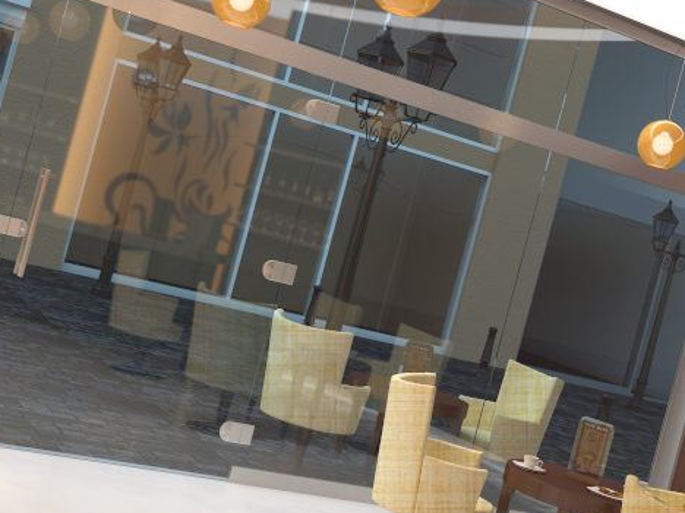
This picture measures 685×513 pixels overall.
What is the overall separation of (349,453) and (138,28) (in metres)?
2.92

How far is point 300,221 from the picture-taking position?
7.84m

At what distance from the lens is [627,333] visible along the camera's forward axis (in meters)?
8.99

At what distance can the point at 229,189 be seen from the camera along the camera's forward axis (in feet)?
25.0

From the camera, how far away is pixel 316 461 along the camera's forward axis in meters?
8.10

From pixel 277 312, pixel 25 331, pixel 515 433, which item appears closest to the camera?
pixel 25 331

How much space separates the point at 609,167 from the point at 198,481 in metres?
3.45

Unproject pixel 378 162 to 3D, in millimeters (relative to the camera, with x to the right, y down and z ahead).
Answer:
(223, -579, 8007)

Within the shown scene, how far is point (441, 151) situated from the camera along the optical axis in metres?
8.18

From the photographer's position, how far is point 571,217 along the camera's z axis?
867cm

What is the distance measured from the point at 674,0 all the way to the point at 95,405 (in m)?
4.64

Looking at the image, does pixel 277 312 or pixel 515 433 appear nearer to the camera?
pixel 277 312

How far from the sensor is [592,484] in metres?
6.80

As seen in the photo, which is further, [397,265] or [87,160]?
[397,265]

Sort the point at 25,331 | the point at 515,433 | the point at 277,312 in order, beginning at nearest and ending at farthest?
the point at 25,331 < the point at 277,312 < the point at 515,433

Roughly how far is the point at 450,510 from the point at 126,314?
226cm

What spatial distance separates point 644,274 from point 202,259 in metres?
3.23

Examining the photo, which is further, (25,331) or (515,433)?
(515,433)

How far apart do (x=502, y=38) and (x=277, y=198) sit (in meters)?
1.83

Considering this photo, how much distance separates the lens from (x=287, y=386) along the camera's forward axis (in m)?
7.95

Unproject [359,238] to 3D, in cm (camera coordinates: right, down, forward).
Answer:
(11, -11, 802)

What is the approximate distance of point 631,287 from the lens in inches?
353

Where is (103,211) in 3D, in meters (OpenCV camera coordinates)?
(-1.34, -0.25, 7.33)
